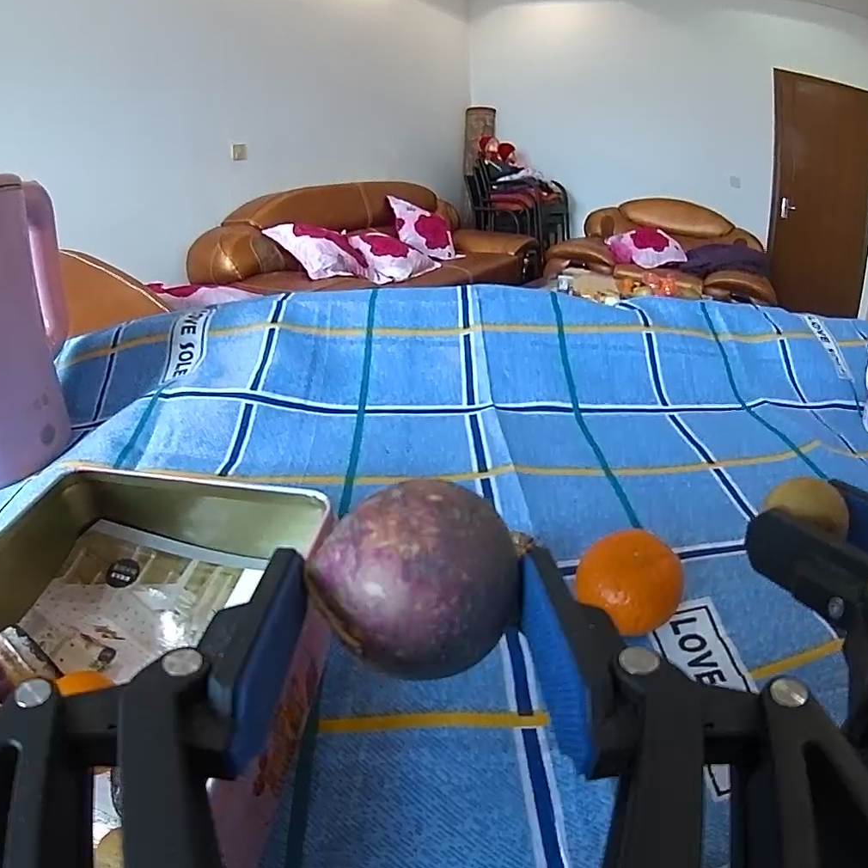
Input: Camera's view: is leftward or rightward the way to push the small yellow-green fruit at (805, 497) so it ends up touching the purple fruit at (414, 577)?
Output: leftward
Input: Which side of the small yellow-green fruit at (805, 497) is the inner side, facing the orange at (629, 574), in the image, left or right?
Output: left
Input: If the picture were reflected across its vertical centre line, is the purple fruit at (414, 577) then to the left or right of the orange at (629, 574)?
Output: right
